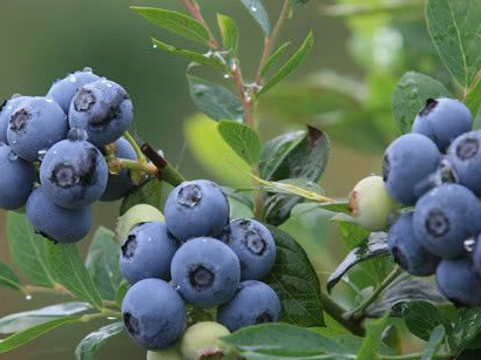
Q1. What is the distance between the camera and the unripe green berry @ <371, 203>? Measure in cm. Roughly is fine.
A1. 36 centimetres

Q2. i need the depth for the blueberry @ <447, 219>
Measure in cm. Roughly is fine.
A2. 33 centimetres

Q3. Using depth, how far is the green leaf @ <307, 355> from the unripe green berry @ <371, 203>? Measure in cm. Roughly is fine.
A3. 4 centimetres

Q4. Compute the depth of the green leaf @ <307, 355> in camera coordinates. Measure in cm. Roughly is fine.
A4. 35 centimetres

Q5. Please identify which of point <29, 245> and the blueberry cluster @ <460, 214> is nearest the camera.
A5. The blueberry cluster @ <460, 214>

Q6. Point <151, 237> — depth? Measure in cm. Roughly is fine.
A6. 38 centimetres

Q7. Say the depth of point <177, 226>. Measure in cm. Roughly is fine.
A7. 38 centimetres

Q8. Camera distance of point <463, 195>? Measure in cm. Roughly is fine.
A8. 33 centimetres

